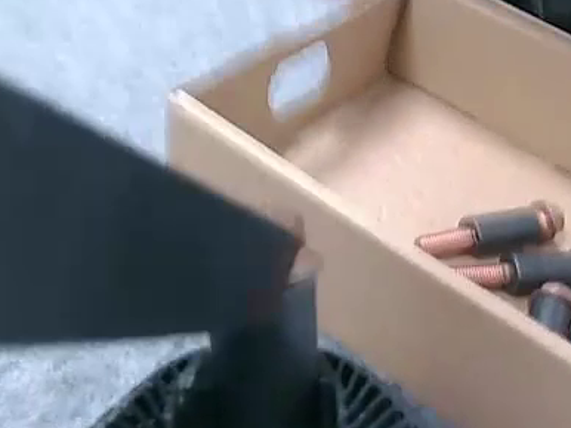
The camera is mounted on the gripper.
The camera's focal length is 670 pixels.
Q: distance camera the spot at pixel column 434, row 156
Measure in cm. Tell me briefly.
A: 36.0 centimetres from the camera.
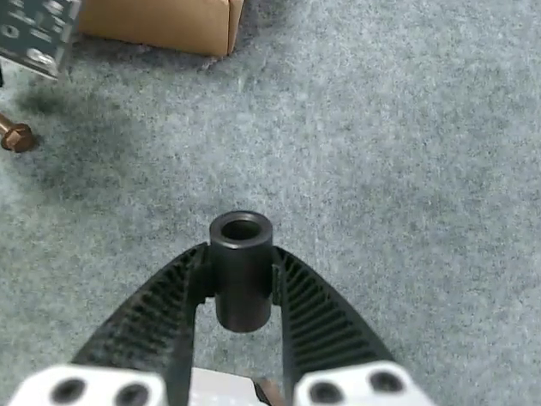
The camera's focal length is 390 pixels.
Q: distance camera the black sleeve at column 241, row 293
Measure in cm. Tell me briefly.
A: 12.5 centimetres from the camera.
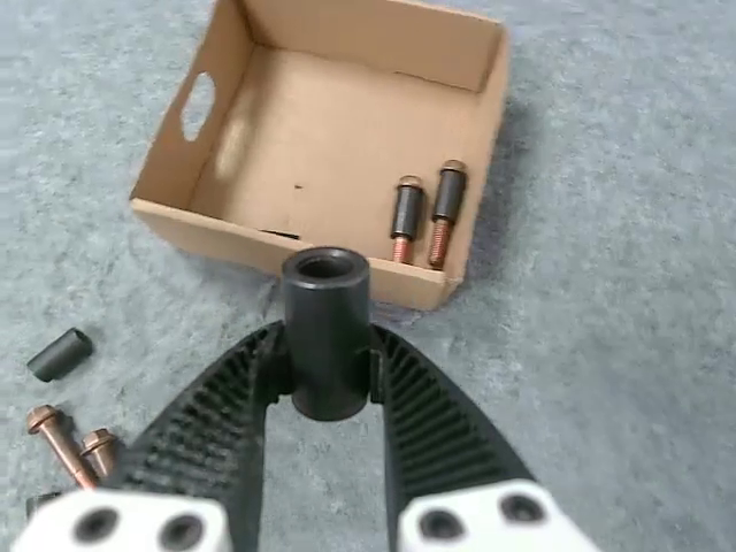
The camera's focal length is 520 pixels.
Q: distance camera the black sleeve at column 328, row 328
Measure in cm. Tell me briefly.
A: 12.1 centimetres from the camera.
